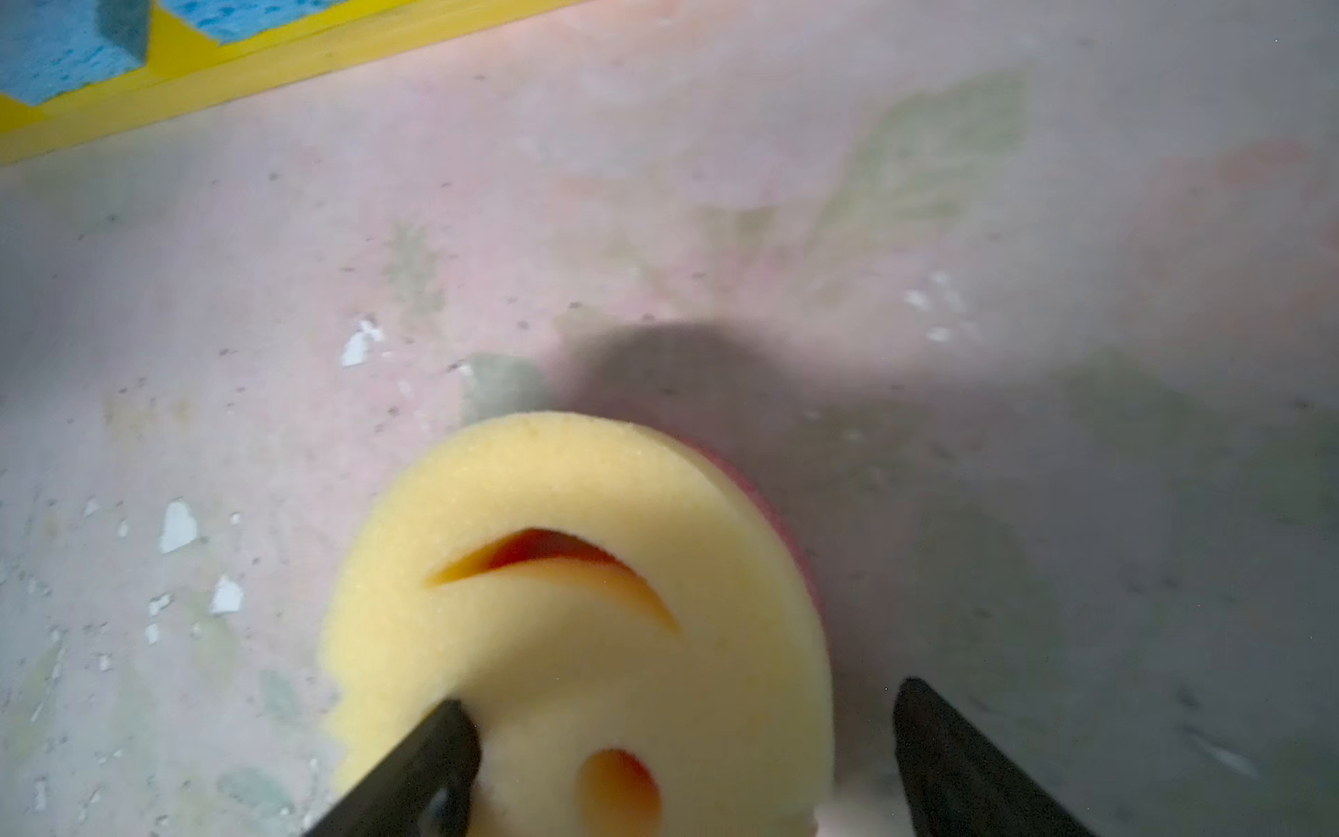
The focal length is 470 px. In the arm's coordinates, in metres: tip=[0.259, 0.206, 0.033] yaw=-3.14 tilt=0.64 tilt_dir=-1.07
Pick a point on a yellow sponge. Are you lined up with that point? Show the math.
Yellow sponge: pixel (541, 620)
Where the gripper would land if lowered vertically: (705, 668)
Gap right in the picture ≈ -0.012 m
Gap up in the picture ≈ 0.022 m
Picture right, in the arm's axes = (cos(yaw), sin(yaw)) = (cos(-3.14), sin(-3.14)) = (-1.000, -0.002)
Picture up, in the arm's axes = (-sin(yaw), cos(yaw)) = (0.002, -1.000)
Move = gap right * picture right + gap up * picture up = -0.012 * (-1.000, -0.002) + 0.022 * (0.002, -1.000) = (0.012, -0.022) m
New position = tip + move = (0.259, 0.206) + (0.012, -0.022) = (0.271, 0.184) m
Distance to move = sqrt(0.012^2 + (-0.022)^2) = 0.025 m
Lined up (within 0.02 m)? 0.025 >= 0.02, so no
